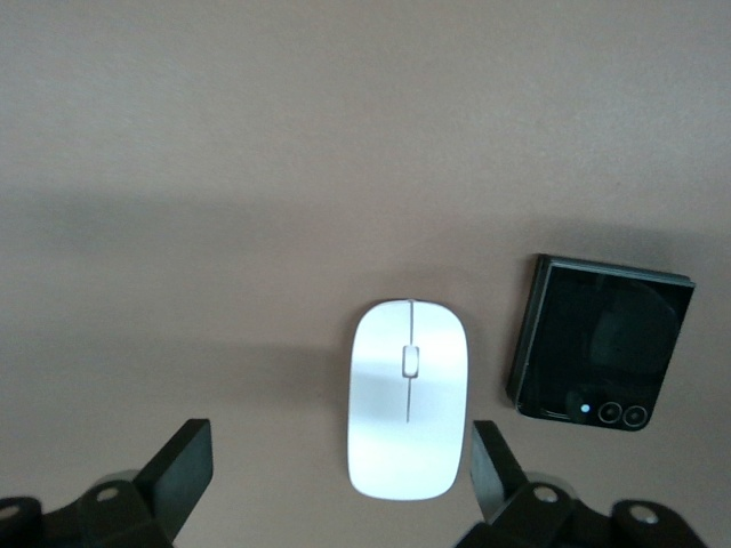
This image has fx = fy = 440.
The distance from the camera to the spot at (463, 27) is 7.8 in.
The distance from the camera to the spot at (335, 99) is 8.1 in.
The distance from the camera to the spot at (591, 184) is 8.3 in.
The distance from the camera to the spot at (330, 492) is 9.8 in.
The distance from the camera to the spot at (178, 467) is 4.9 in.
The distance from the camera to the spot at (306, 166) is 8.3 in.
The spot at (488, 43) has a depth from the camera of 7.8 in.
